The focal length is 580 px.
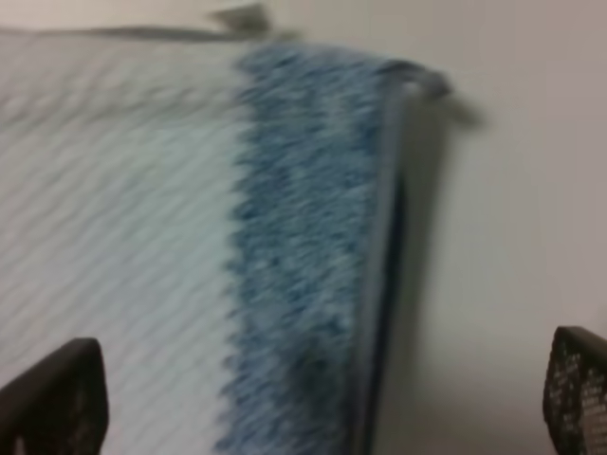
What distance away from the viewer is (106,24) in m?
0.208

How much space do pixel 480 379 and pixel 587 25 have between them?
137mm

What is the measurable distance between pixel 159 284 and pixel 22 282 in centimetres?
4.9

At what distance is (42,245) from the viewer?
20.6 centimetres

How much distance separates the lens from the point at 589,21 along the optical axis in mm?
211

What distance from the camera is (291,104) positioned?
0.643 feet

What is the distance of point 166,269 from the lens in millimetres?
203

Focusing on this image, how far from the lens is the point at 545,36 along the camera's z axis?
0.695ft

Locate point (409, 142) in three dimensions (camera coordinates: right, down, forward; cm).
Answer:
(3.9, -3.2, 21.7)

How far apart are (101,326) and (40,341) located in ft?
0.077

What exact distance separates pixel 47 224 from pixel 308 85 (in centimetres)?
10.3

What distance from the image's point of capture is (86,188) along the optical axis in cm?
20.3

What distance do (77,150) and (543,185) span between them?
16.8cm

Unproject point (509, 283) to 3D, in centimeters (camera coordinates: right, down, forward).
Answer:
(7.7, 2.1, 21.9)

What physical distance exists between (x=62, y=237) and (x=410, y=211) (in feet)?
0.414

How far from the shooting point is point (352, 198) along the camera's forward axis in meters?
0.196

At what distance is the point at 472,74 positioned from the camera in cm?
21.4

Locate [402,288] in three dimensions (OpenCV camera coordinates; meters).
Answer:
(0.037, 0.023, 0.220)
